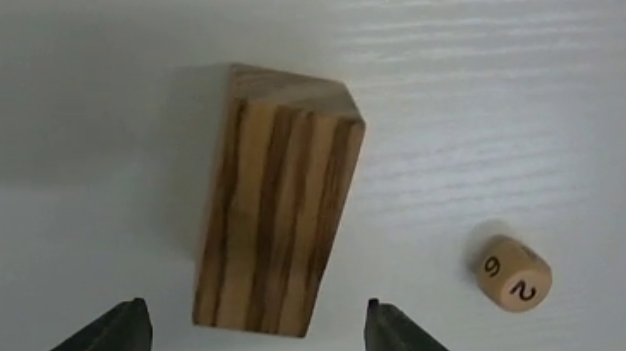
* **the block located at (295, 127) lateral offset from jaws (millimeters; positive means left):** -9
